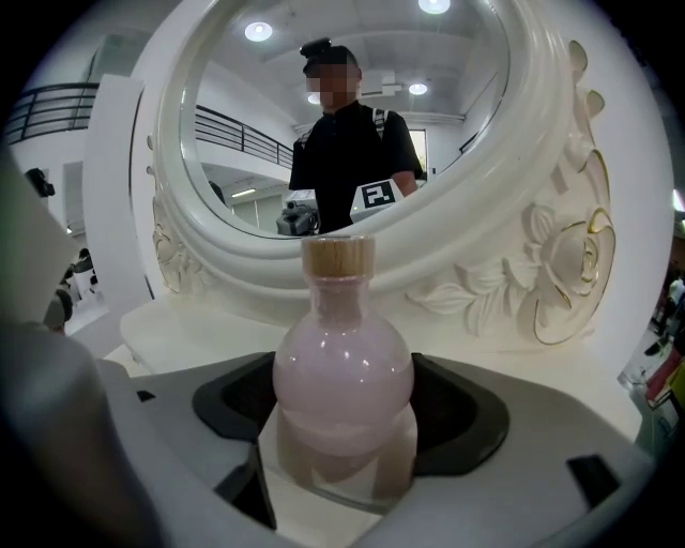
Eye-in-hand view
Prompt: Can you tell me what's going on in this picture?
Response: A gripper is positioned around a round, pale pink bottle in front of an ornate white mirror that reflects a person in dark clothing.

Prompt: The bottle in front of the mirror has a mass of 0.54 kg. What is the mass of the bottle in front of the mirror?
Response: The bottle has a mass of 0.54 kg.

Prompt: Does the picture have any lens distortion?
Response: Yes, strong fisheye distortion with dark corners.

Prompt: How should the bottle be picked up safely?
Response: Grip it gently around its rounded body and keep it upright.

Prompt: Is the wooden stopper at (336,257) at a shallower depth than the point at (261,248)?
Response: Yes.

